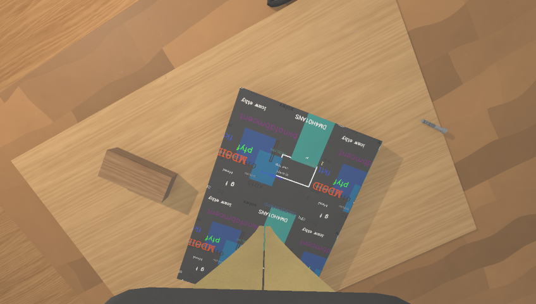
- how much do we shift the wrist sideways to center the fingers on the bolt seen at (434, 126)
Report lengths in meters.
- 0.195 m to the right, roughly.
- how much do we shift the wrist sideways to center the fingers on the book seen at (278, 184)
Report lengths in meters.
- 0.014 m to the right, roughly.
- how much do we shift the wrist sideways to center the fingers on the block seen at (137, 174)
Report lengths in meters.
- 0.144 m to the left, roughly.
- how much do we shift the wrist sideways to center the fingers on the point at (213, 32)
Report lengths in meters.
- 0.056 m to the left, roughly.
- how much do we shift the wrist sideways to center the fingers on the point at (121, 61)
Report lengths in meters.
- 0.159 m to the left, roughly.
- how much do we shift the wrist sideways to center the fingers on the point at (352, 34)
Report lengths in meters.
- 0.094 m to the right, roughly.
